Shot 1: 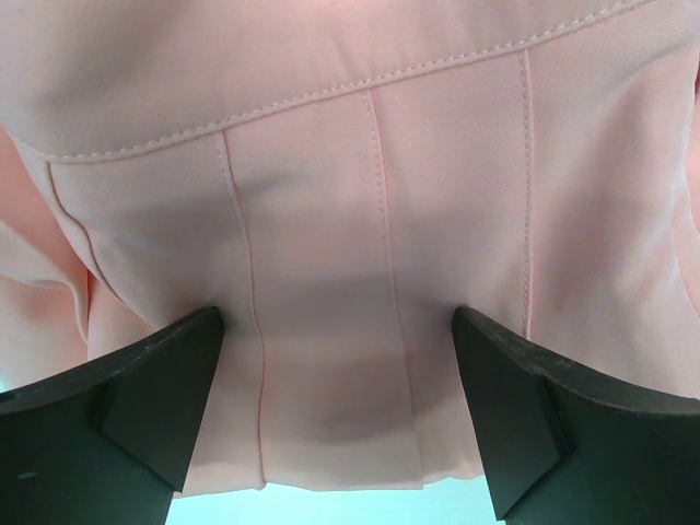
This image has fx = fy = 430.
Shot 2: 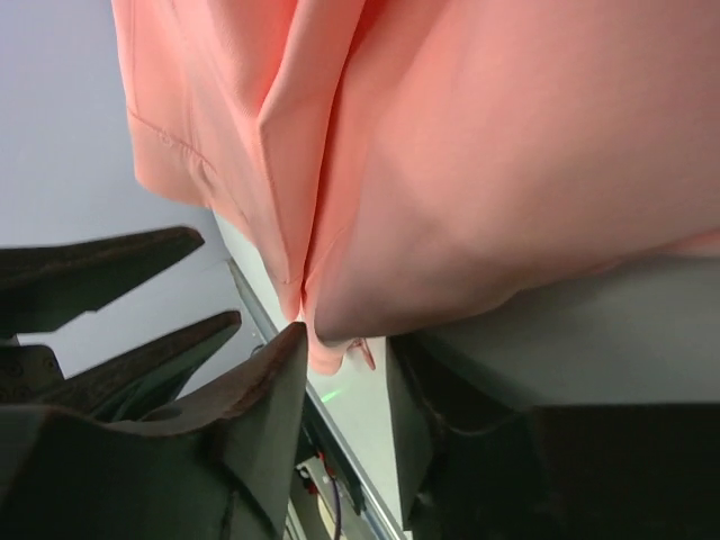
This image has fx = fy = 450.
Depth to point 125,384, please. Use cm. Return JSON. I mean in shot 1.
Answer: {"answer_cm": 9}
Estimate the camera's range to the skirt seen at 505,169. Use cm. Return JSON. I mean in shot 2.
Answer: {"answer_cm": 6}
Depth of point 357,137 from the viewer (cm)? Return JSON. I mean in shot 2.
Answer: {"answer_cm": 11}
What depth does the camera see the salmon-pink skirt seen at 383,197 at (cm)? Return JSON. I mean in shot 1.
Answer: {"answer_cm": 13}
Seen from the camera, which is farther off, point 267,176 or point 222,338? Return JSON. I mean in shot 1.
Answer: {"answer": "point 222,338"}
